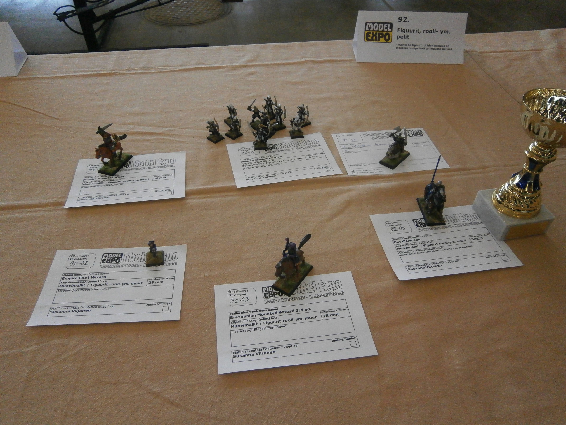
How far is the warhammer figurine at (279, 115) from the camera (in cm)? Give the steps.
Edge pixels: (275, 96), (274, 130)
Physical size ≈ 5.4 cm
Size in pixels = sqrt((275 - 274)^2 + (130 - 96)^2) = 34 px
Focal length ≈ 420 px
Distance from the camera = focal length * physical size / size in pixels = 420 * 5.4 / 34 = 66.7 cm
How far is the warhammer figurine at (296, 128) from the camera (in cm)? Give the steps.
Edge pixels: (296, 117), (296, 138)
Physical size ≈ 3.3 cm
Size in pixels = 138 - 117 = 21 px
Distance from the camera = focal length * physical size / size in pixels = 420 * 3.3 / 21 = 66.0 cm
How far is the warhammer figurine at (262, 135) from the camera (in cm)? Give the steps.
Edge pixels: (260, 123), (262, 149)
Physical size ≈ 3.8 cm
Size in pixels = sqrt((262 - 260)^2 + (149 - 123)^2) = 26 px
Distance from the camera = focal length * physical size / size in pixels = 420 * 3.8 / 26 = 61.4 cm
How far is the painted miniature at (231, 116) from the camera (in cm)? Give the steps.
Edge pixels: (232, 105), (228, 126)
Physical size ≈ 3.4 cm
Size in pixels = sqrt((232 - 228)^2 + (126 - 105)^2) = 21 px
Distance from the camera = focal length * physical size / size in pixels = 420 * 3.4 / 21 = 68.0 cm
